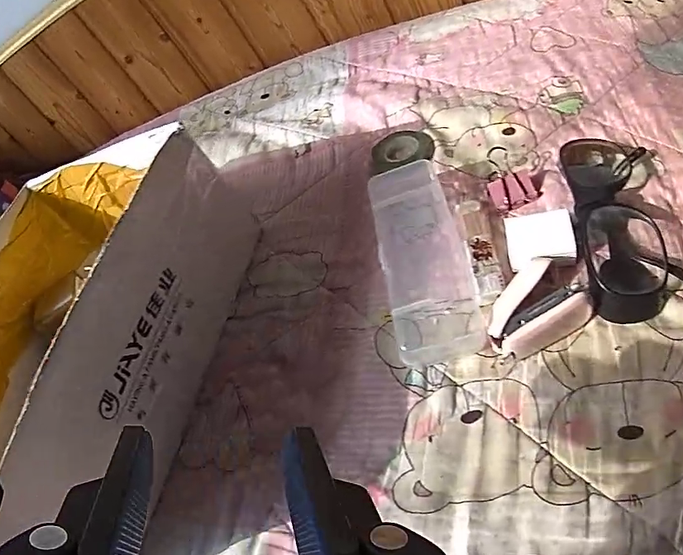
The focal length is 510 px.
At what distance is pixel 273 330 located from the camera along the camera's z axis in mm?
351

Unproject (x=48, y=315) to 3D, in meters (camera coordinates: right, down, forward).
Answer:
(-0.262, 0.033, 0.404)

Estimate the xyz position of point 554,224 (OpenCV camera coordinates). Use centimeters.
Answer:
(13.1, -3.3, 29.1)

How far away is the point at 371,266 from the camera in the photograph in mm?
353

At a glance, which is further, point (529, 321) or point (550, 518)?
point (529, 321)

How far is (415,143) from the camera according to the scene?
41.0cm

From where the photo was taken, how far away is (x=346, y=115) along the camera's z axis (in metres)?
0.481

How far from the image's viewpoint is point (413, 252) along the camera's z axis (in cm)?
34.5

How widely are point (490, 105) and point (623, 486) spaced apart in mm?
309

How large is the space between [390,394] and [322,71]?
406mm

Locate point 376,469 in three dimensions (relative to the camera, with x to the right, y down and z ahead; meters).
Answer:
(0.022, 0.102, 0.261)

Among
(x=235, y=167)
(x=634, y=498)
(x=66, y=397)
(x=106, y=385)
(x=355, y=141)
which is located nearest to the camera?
(x=634, y=498)

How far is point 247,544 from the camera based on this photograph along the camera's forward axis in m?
0.253

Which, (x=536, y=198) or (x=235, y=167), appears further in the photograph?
(x=235, y=167)

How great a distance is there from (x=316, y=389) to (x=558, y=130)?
0.866 ft

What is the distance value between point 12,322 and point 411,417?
14.94 inches

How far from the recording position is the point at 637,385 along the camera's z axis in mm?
231

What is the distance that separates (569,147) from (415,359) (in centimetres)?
19.1

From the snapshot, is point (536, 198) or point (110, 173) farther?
point (110, 173)

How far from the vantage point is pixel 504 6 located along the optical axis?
1.629ft

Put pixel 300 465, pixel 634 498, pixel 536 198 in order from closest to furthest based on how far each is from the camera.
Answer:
pixel 300 465 → pixel 634 498 → pixel 536 198

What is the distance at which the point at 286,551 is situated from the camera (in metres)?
0.243

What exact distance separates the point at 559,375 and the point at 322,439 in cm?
13.9
